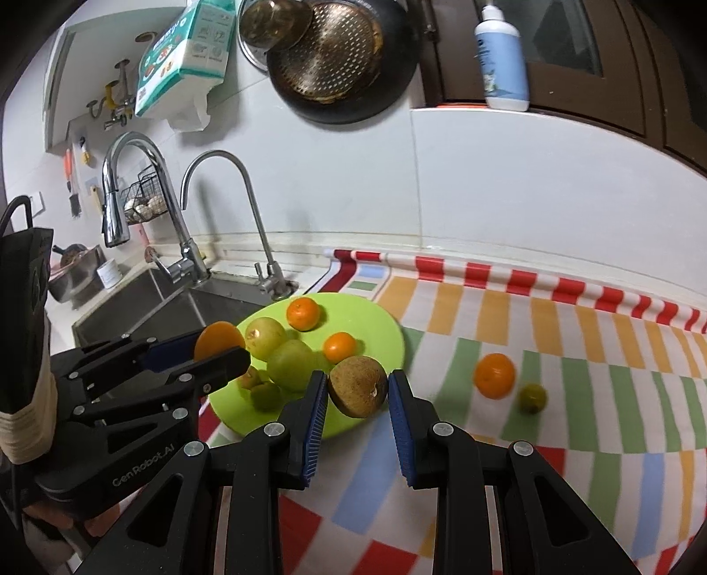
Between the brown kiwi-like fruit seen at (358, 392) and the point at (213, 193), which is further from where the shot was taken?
I'd go with the point at (213, 193).
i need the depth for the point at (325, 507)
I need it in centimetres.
About 16 cm.
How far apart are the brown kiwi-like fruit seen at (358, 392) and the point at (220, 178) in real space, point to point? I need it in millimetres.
They're about 577 mm apart.
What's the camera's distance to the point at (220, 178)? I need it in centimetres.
Roughly 49 cm.
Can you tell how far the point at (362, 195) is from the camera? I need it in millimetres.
Roughly 391 mm.
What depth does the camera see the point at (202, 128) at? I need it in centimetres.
38 cm or so.
